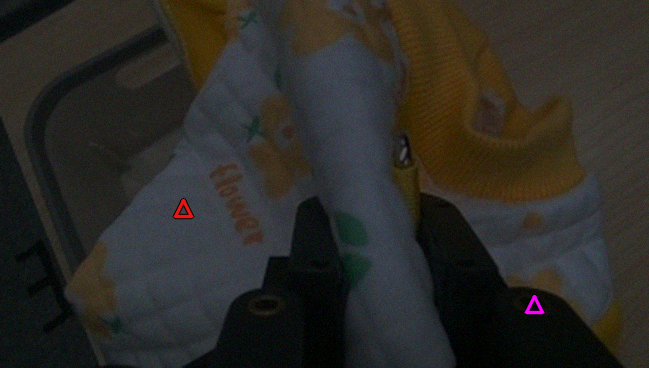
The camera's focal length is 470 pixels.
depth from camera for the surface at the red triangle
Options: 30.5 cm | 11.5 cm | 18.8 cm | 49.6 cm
11.5 cm
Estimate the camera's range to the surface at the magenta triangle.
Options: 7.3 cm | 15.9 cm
7.3 cm
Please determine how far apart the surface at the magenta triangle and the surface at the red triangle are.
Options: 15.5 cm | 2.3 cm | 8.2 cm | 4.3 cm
8.2 cm
